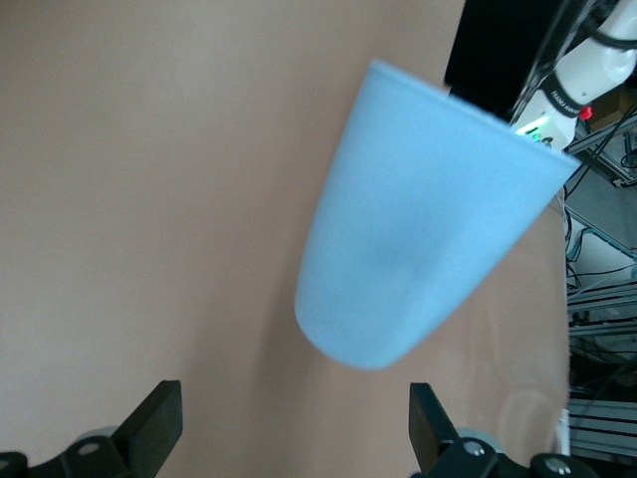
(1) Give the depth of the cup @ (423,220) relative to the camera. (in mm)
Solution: 199
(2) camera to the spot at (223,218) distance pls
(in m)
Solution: 0.520
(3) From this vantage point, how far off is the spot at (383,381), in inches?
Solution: 21.9
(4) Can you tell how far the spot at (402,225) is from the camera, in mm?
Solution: 204
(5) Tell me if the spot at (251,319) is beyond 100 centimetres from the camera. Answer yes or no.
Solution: no
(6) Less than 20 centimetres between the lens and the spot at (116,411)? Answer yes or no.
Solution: no
